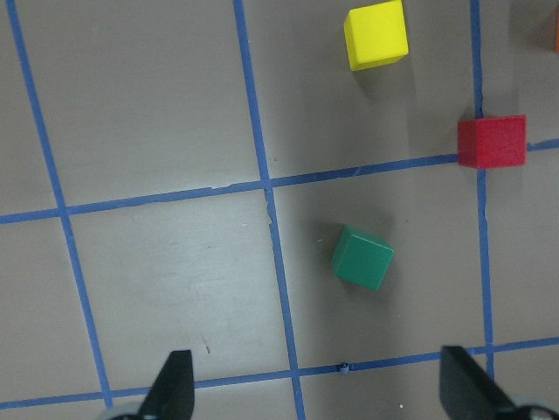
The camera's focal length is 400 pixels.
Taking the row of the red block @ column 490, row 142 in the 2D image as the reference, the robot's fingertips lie below it.
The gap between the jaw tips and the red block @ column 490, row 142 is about 33.2 centimeters.
